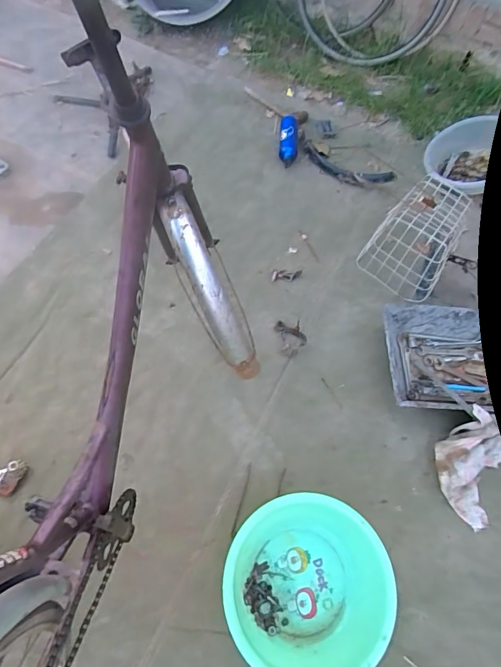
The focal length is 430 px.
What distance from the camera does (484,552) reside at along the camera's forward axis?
1.028m

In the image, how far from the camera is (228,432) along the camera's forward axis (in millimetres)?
1140

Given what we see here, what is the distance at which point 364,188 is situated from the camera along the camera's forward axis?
148.4cm

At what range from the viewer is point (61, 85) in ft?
5.475

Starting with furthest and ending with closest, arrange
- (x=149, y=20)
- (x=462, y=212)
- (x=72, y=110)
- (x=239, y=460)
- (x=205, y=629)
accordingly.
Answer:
(x=149, y=20) → (x=72, y=110) → (x=462, y=212) → (x=239, y=460) → (x=205, y=629)

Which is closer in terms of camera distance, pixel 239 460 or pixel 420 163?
pixel 239 460

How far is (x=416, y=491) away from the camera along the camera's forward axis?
108.4 centimetres

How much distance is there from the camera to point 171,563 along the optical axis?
39.23 inches

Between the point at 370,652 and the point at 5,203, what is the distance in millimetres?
1584

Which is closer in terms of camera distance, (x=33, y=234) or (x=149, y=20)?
(x=33, y=234)

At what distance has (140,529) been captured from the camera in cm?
100.1

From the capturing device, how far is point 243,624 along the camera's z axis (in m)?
0.882

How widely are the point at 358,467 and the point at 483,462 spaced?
0.309 meters

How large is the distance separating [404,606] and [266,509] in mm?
387

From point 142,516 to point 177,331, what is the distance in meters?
0.496

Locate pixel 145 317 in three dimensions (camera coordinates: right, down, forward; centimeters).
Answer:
(-30.4, -4.6, 125.0)

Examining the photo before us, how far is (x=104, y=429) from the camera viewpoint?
26.35 inches

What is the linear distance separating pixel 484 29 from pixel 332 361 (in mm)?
1375

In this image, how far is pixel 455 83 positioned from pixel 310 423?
1.431 meters

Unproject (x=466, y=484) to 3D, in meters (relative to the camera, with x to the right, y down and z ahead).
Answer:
(0.534, 0.373, 1.063)

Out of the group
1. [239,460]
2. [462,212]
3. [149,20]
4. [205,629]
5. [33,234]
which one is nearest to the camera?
[205,629]

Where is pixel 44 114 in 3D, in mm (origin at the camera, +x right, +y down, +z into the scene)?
(-778, -824, 1619)

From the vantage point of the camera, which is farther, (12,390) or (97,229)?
(97,229)
